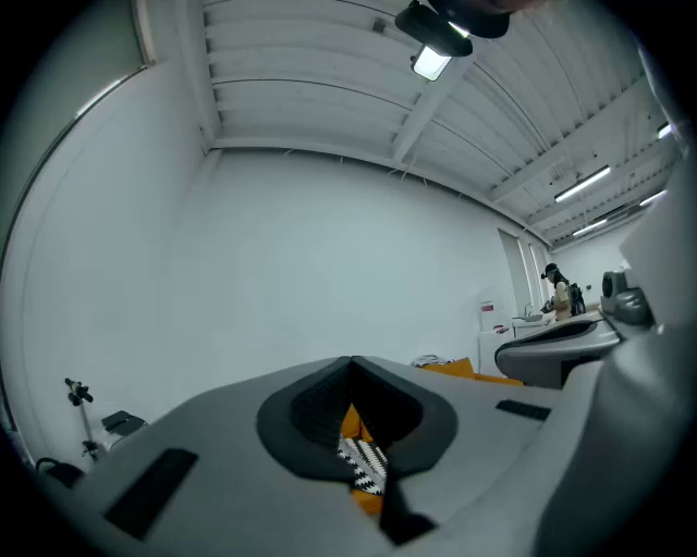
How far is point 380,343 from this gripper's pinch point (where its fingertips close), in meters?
1.140

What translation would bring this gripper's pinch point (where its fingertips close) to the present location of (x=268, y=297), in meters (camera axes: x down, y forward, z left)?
(0.073, 0.907, 0.540)

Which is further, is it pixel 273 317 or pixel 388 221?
pixel 388 221

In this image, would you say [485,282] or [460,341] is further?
[485,282]

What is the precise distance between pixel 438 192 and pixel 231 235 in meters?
2.258

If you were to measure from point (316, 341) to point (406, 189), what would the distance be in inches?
67.86

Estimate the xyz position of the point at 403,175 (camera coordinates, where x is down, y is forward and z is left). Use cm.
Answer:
(-113.1, 158.1, -59.6)

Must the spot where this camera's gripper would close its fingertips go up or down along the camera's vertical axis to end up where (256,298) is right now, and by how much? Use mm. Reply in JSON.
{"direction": "down", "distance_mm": 79}

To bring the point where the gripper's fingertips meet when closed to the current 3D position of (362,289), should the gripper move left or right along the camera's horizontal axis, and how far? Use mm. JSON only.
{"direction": "right", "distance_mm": 88}

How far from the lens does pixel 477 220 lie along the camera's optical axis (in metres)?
1.891

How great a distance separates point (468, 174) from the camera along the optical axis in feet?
5.464

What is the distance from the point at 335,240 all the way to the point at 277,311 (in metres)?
0.668

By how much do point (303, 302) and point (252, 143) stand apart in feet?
5.024

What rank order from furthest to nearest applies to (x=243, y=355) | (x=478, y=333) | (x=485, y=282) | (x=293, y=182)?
(x=485, y=282) > (x=478, y=333) > (x=293, y=182) > (x=243, y=355)

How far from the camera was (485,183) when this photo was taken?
5.728 ft

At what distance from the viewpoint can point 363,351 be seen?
43.19 inches

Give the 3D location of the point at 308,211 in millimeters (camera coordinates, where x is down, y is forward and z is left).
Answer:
(-537, 1239, 322)

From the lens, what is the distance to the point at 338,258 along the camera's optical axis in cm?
121.4

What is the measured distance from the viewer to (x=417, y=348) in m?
1.212

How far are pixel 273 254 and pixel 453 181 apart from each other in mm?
2187

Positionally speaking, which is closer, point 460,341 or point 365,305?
point 365,305

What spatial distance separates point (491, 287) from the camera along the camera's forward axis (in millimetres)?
1483

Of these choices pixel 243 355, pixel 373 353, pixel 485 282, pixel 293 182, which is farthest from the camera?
pixel 485 282

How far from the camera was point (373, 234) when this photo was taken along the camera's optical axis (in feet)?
4.421

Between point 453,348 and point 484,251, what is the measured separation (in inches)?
52.88

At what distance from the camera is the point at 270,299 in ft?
3.337

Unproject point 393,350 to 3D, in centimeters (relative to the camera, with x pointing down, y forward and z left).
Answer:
(54.7, 115.7, -33.6)
